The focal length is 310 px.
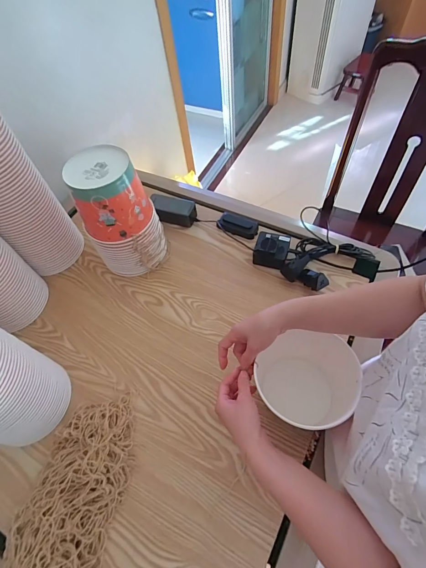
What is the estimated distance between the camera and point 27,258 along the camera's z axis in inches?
28.59

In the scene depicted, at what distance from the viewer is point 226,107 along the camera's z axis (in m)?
2.087

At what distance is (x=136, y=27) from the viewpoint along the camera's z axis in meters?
1.139

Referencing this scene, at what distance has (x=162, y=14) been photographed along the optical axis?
46.71 inches

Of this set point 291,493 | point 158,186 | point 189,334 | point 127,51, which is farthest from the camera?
point 127,51

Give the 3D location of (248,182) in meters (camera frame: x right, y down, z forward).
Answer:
(0.244, -0.700, 2.157)

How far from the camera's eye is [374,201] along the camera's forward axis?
47.18 inches

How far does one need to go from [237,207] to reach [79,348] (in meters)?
0.540

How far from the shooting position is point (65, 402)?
0.610 metres

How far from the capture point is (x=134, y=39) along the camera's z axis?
3.831 feet

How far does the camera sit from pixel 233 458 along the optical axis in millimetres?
554

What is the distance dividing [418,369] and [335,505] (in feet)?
0.631

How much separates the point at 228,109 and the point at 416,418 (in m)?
2.221

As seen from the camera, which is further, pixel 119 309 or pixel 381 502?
pixel 119 309

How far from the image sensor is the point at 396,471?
27.2 cm

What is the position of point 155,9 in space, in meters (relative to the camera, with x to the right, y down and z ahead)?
(-0.206, -0.979, 1.115)

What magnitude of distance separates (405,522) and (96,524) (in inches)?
17.78

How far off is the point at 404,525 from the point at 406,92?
244.9 cm

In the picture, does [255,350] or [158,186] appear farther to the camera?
[158,186]

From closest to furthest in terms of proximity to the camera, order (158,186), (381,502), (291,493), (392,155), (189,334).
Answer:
(381,502), (291,493), (189,334), (158,186), (392,155)

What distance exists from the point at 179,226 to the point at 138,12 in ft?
2.808

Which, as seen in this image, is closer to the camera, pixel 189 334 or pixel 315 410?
pixel 315 410

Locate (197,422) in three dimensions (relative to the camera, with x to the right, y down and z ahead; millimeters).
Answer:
(-30, 260, 587)
